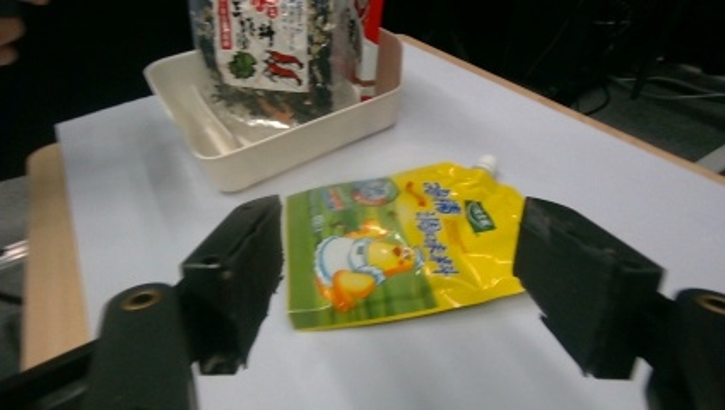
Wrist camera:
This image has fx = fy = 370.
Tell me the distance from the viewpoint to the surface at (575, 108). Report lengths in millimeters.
about 1566 mm
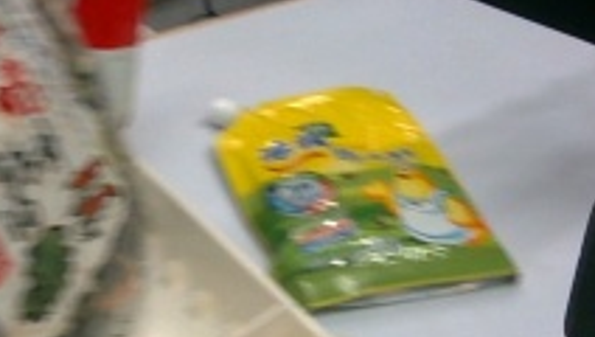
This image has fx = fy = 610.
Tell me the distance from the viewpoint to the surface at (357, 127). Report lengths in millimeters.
about 454 mm
